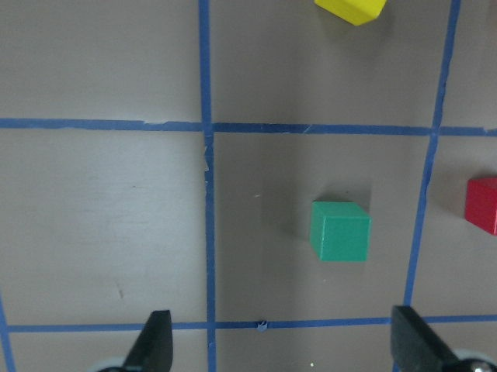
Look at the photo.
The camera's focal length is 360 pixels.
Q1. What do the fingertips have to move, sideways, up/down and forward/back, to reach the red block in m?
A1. 0.236 to the right; 0.029 up; 0.234 forward

